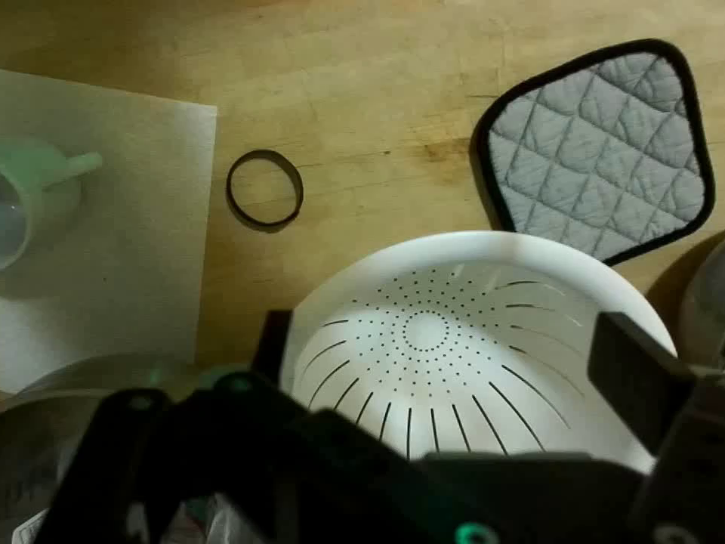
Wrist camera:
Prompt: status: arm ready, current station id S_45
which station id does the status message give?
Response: the station id is S_45.

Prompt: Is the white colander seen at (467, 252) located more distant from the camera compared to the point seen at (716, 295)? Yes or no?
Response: no

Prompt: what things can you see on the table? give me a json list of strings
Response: ["colander", "quilted pot holder", "thin ring or band", "sheet of paper", "cup-like item with a handle"]

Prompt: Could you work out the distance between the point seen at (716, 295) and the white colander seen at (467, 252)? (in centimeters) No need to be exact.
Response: 21 cm

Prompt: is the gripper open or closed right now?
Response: it's open

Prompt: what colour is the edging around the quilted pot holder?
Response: the edging around the pot holder is black.

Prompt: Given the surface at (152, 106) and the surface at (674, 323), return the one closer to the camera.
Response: the surface at (152, 106)

